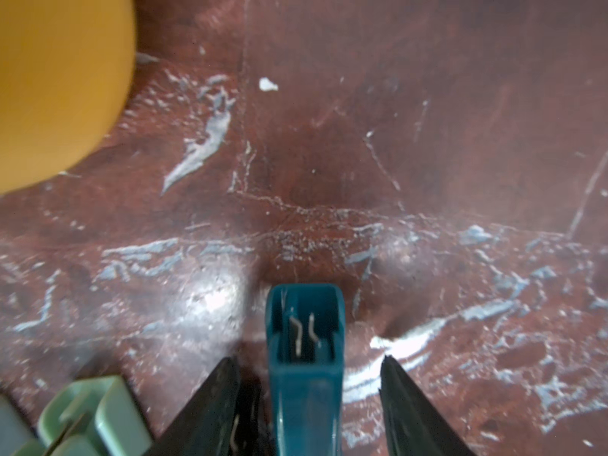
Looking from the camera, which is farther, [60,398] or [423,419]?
[60,398]

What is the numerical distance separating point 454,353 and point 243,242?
0.10 metres

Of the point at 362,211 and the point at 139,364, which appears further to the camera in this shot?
the point at 139,364

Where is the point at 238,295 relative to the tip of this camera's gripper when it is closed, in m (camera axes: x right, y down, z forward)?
(-0.027, -0.025, 0.006)

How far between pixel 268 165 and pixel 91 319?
95mm

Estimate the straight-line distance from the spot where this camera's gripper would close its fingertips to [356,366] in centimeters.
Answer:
2.9

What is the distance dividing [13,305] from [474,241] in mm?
181

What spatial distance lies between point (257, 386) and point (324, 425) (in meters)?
0.05

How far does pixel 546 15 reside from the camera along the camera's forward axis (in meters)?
0.07

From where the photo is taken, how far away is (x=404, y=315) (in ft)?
0.34

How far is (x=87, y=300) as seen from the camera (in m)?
0.10

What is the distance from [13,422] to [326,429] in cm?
14.9

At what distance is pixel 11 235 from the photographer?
0.09 meters

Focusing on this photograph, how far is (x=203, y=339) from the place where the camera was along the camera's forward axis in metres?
0.11

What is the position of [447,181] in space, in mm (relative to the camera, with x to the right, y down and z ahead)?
(49, -15, 87)

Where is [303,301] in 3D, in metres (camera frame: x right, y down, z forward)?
(0.000, 0.023, 0.089)

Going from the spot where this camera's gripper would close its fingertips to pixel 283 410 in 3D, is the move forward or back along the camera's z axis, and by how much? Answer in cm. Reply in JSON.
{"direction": "back", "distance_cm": 2.4}

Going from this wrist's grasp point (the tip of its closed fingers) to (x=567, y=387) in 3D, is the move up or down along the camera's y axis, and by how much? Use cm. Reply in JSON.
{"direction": "down", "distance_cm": 1.9}

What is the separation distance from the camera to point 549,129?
8.1cm

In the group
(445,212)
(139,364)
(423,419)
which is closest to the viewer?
(423,419)

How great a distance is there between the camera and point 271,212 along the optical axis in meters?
0.09

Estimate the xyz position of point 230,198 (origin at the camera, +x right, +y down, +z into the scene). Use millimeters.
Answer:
(-26, -10, 89)

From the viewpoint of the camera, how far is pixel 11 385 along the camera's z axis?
4.64 inches

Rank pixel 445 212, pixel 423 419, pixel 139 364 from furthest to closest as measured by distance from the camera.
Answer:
pixel 139 364 > pixel 445 212 > pixel 423 419

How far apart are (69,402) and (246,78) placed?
0.467ft

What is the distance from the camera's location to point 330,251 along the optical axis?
0.313 feet
